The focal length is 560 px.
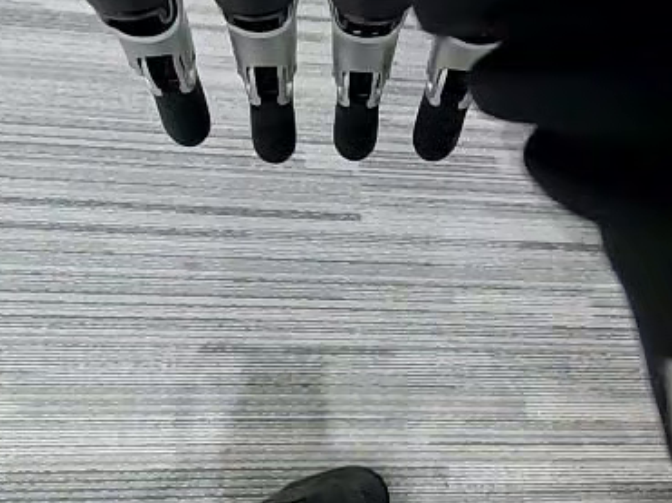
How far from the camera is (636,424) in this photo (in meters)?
0.65

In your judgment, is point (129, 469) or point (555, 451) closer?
point (129, 469)

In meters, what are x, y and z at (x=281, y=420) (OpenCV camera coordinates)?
(-0.057, 0.176, 0.582)

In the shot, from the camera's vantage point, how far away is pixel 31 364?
1.831ft

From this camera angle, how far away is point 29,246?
0.60 meters

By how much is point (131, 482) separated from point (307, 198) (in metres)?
0.36

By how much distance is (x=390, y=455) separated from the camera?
23.20 inches

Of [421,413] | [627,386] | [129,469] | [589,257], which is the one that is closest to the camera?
[129,469]

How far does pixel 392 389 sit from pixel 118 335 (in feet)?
0.98

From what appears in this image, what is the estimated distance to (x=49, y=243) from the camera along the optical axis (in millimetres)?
610

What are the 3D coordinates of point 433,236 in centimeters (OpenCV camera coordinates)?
(11.9, -1.9, 69.9)

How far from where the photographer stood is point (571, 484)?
0.61 m

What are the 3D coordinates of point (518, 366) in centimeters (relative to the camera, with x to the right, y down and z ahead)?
(20.6, 13.0, 65.3)

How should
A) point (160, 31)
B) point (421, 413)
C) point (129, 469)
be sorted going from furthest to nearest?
point (421, 413) > point (129, 469) > point (160, 31)

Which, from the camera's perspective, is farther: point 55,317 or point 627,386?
point 627,386

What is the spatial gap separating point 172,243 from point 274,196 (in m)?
0.13

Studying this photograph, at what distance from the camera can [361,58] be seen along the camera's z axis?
16.0 cm

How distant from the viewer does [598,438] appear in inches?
25.05

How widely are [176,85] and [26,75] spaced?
2.148 ft

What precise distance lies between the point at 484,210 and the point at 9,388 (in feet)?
1.88

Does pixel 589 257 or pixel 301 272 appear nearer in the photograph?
pixel 301 272

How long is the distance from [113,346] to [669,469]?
24.08 inches

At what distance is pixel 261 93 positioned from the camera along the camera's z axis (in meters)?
0.18
